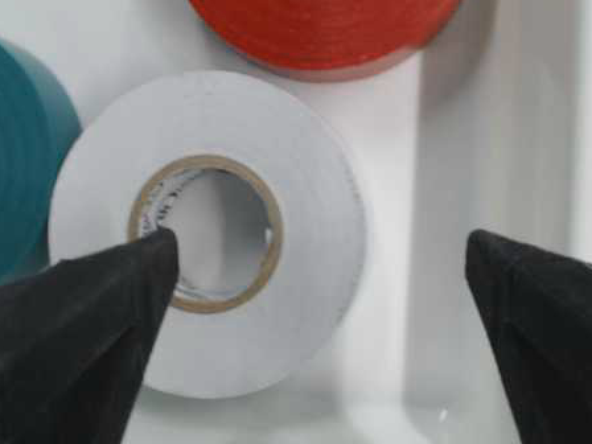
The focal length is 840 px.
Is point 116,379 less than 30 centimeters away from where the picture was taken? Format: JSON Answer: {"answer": true}
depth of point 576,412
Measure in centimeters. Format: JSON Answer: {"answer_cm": 13.1}
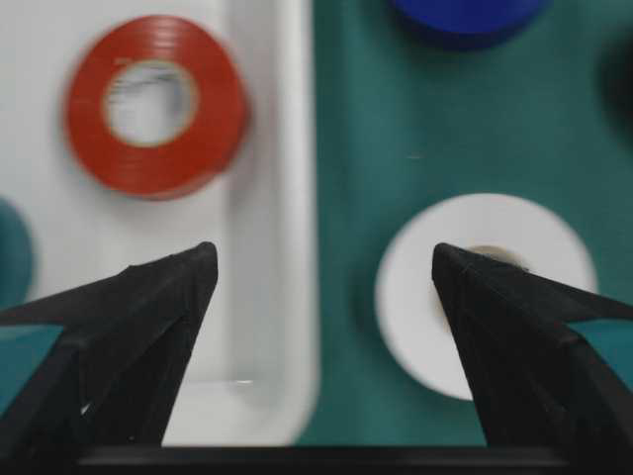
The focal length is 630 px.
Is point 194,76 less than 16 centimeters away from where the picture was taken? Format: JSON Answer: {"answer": false}
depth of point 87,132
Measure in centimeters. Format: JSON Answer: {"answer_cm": 25.4}
